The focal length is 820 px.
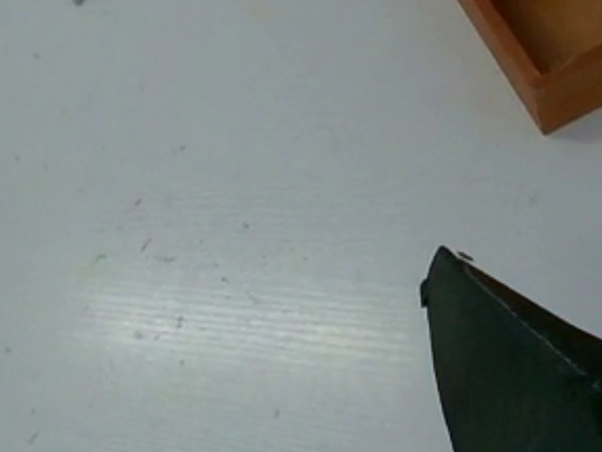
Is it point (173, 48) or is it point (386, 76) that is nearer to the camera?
point (386, 76)

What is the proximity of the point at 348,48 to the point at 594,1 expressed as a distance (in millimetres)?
129

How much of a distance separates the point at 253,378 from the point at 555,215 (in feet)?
0.552

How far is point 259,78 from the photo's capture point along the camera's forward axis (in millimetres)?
475

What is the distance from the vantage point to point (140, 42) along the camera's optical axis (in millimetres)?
515

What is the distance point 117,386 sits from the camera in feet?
1.476

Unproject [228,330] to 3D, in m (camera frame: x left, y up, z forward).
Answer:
(0.039, -0.055, 0.437)

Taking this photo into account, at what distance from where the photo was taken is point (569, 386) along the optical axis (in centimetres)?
9.0

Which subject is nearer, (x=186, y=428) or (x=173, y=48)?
(x=186, y=428)

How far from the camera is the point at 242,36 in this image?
1.603ft

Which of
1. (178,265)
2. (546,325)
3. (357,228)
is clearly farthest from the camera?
(178,265)

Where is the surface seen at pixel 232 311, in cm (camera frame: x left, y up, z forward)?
(3.7, -4.5, 43.9)

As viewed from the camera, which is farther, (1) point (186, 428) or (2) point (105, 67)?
(2) point (105, 67)

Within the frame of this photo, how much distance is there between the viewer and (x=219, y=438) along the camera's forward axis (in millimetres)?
422

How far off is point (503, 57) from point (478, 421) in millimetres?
303

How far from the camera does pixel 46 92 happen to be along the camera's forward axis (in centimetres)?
53.1

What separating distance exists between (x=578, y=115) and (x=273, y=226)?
0.533 ft

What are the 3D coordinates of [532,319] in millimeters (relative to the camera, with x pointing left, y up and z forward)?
(-30, -12, 112)

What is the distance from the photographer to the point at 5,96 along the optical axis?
0.544m

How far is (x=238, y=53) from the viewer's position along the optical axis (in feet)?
1.595

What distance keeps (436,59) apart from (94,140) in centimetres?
21.5

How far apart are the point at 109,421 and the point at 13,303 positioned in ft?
0.337

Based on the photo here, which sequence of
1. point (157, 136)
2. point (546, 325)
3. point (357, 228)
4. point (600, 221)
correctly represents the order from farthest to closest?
point (157, 136), point (357, 228), point (600, 221), point (546, 325)
